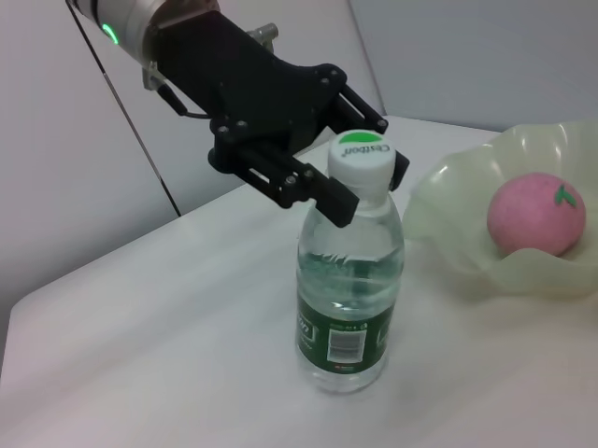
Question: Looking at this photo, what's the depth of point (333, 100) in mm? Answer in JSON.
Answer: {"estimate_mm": 308}

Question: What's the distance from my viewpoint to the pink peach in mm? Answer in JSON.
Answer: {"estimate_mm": 390}

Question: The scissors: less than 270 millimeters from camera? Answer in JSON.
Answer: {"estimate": null}

